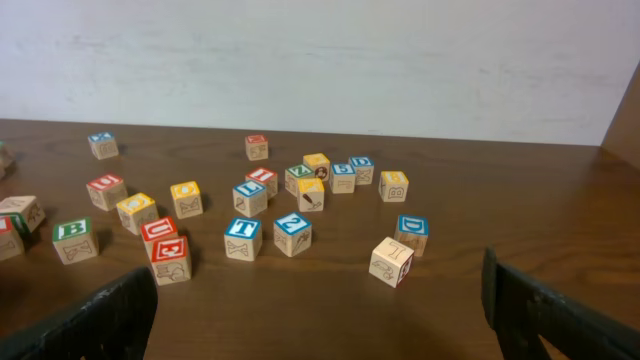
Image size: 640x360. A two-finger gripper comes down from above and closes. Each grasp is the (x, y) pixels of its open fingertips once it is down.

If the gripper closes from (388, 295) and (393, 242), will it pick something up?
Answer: No

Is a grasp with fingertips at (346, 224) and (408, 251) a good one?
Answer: No

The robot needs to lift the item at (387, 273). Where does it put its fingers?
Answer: [[367, 256], [414, 283]]

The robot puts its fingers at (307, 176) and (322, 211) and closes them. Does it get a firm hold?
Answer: No

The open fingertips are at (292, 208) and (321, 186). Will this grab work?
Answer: Yes

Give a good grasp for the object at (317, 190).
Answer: [[286, 204], [330, 198]]

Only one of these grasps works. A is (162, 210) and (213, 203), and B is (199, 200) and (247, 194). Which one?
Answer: A

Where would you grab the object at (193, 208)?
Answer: [[165, 211], [209, 201]]

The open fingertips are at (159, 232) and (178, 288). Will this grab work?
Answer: Yes

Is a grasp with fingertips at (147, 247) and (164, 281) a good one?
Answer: No

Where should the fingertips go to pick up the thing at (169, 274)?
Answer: [[138, 269], [197, 247]]

